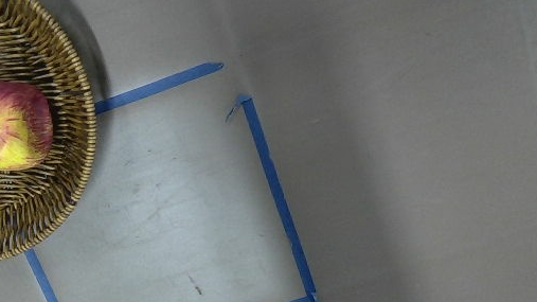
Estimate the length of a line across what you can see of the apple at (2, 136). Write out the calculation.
True size: about 6.8 cm
Edge pixels: (2, 82), (2, 170)
Size in pixels = 170 - 82 = 88 px
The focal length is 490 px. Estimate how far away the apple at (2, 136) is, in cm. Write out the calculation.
Depth = focal length * true size / size in pixels = 490 * 6.8 / 88 = 37.9 cm
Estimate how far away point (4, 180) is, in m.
0.450
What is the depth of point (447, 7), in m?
0.404
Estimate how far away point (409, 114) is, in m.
0.429
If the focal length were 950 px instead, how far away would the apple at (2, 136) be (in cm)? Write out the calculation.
Depth = focal length * true size / size in pixels = 950 * 6.8 / 88 = 73.4 cm
